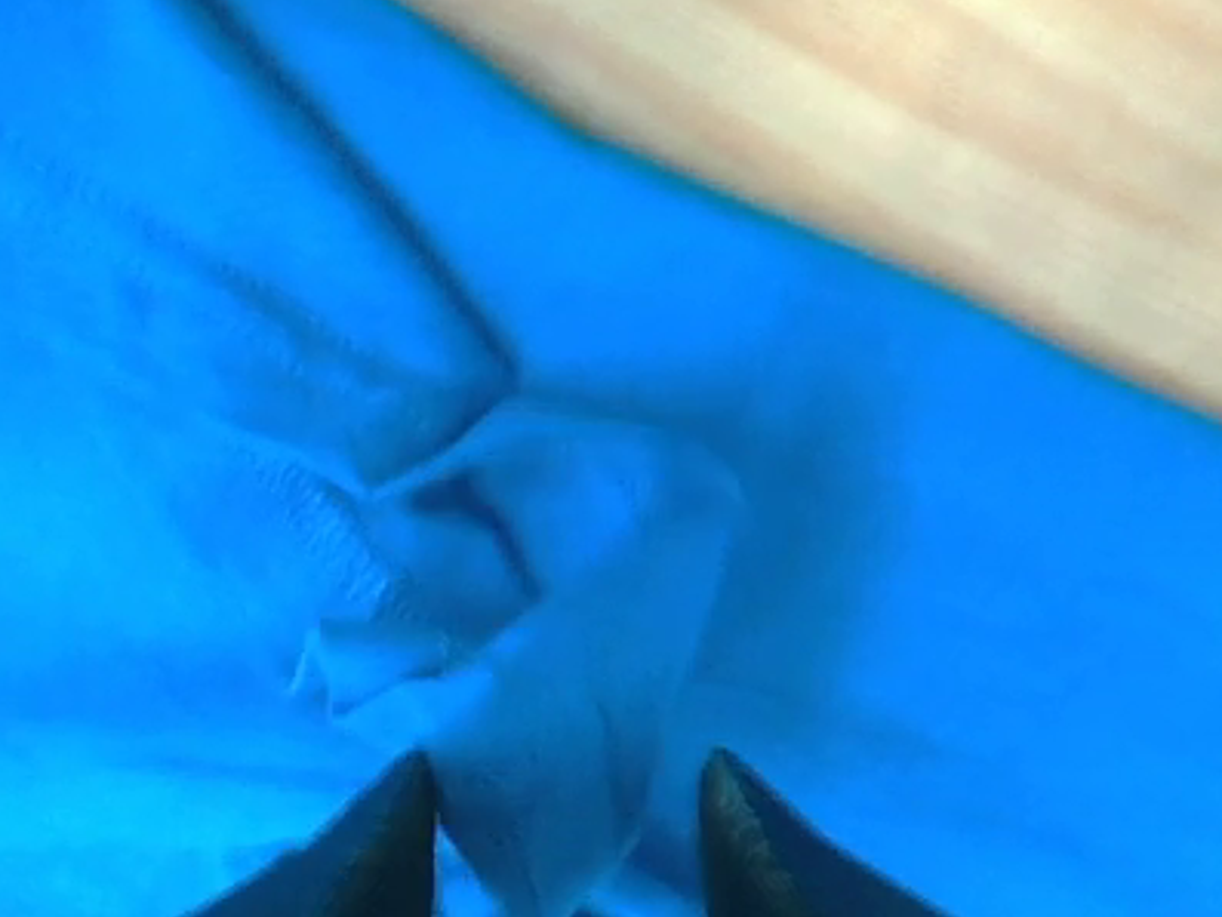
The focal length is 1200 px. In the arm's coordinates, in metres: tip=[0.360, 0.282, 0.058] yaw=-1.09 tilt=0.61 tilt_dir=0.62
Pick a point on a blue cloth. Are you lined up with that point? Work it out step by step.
Blue cloth: pixel (164, 410)
Going straight down, the gripper lands at: (573, 768)
Error right in the image ≈ -0.059 m
Error up in the image ≈ 0.044 m
Image right, in the arm's axes = (cos(yaw), sin(yaw)) = (cos(-1.09), sin(-1.09)) = (0.462, -0.887)
Image up, in the arm's axes = (-sin(yaw), cos(yaw)) = (0.887, 0.462)
Move = error right × image right + error up × image up = -0.059 × (0.462, -0.887) + 0.044 × (0.887, 0.462) = (0.012, 0.073) m
New position = tip + move = (0.360, 0.282) + (0.012, 0.073) = (0.372, 0.355) m
Length of the move = √(0.012² + 0.073²) = 0.074 m
Lined up (within 0.02 m)? 0.074 ≥ 0.02, so no
